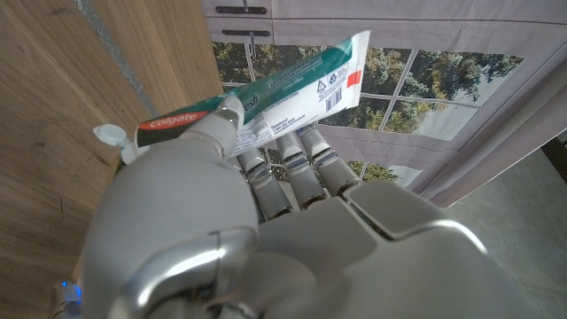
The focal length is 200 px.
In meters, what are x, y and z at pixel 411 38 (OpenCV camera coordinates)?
(0.274, -0.238, 0.410)

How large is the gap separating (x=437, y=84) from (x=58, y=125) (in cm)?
69.2

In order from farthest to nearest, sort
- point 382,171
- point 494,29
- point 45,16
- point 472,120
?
point 382,171, point 472,120, point 494,29, point 45,16

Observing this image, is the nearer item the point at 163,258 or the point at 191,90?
the point at 163,258

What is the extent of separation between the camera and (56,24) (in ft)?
0.749

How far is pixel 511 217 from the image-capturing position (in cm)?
85.3

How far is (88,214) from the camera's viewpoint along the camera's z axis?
0.971 feet

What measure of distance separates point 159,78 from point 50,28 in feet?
0.517

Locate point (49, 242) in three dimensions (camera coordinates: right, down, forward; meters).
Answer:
(-0.297, 0.093, 0.257)

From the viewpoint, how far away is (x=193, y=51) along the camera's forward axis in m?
0.460

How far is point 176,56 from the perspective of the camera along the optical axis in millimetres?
413

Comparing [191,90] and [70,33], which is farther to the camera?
[191,90]

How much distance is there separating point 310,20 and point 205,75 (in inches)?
11.28

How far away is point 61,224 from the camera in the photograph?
26.6 cm

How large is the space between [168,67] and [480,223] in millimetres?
1230

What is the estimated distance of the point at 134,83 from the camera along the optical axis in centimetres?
33.3

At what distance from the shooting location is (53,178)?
0.819 ft

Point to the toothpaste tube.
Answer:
[257,97]
